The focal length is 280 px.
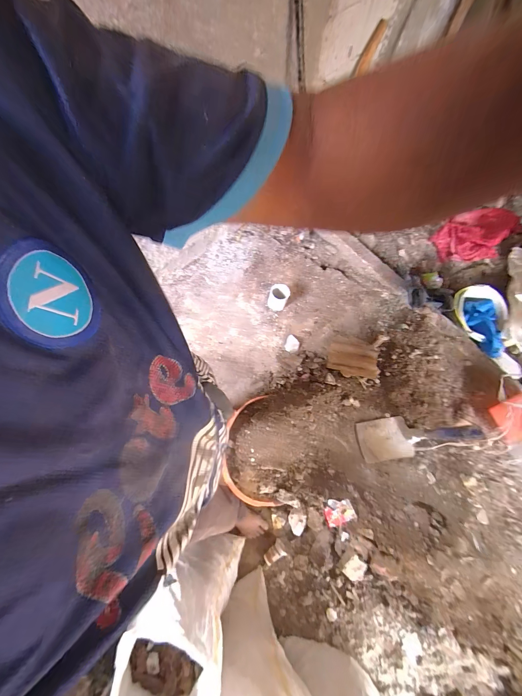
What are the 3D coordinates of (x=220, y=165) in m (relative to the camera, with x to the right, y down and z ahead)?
(-0.024, -0.109, 0.162)

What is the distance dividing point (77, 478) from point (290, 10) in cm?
119.3

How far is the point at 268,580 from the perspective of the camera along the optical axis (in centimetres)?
111.0

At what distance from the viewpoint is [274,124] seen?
15.5 cm

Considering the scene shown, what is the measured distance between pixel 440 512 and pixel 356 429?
414 mm

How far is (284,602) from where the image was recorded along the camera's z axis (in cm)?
107.2

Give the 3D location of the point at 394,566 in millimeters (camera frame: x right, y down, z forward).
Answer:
(470, 766, 1010)

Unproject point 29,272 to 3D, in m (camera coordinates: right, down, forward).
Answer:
(-0.123, -0.040, 0.142)

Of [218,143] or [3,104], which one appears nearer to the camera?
[3,104]

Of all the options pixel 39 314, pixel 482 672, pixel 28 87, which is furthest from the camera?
pixel 482 672

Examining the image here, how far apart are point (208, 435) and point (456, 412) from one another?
1257mm

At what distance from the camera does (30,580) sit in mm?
148

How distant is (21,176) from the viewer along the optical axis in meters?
0.133

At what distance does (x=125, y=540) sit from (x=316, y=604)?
46.75 inches

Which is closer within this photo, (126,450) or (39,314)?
(39,314)

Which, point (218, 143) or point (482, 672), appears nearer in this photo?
point (218, 143)

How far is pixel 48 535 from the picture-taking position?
0.162 meters

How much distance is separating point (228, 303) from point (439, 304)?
39.23 inches

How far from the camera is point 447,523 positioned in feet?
3.554

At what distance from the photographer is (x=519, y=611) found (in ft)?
3.224

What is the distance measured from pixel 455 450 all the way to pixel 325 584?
29.09 inches

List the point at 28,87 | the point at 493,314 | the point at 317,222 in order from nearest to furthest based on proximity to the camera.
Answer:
the point at 28,87 → the point at 317,222 → the point at 493,314

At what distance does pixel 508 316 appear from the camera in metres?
1.291
